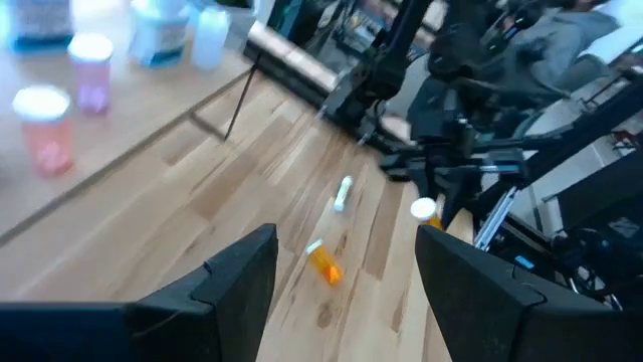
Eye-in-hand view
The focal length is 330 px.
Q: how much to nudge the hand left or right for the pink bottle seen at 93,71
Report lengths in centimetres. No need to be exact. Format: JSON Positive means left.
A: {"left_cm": 19}
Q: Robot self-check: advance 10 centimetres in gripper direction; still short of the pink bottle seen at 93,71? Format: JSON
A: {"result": true}
